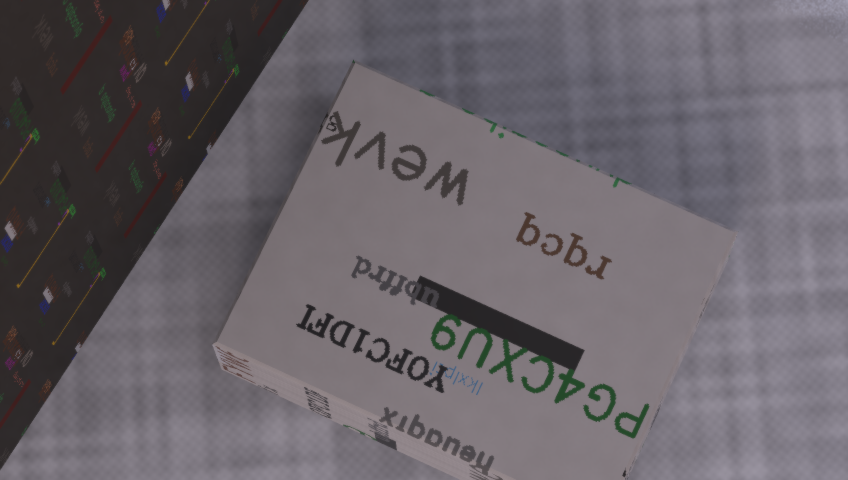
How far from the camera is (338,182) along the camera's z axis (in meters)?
0.664

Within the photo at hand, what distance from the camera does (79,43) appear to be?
0.553 metres

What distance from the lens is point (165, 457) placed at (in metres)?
0.678

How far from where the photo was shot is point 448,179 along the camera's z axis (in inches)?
26.12

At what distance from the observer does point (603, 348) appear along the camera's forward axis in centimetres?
65.4

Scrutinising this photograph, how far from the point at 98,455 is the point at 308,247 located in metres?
0.069

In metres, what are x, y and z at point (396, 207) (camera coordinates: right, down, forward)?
(-0.006, -0.007, 0.662)

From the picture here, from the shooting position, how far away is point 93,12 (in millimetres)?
550

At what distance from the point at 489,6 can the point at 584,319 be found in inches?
3.44

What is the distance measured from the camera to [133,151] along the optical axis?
63.1 centimetres

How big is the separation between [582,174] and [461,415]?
0.059 metres

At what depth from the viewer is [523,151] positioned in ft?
2.181

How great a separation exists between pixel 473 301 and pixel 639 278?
3.6 cm

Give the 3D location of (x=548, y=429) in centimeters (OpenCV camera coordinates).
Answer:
(2.6, 4.0, 65.0)

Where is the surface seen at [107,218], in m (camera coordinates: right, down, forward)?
(-0.067, -0.005, 0.642)

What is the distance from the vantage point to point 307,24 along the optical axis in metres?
0.702

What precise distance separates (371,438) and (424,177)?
0.198ft

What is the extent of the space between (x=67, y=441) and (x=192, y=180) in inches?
2.59
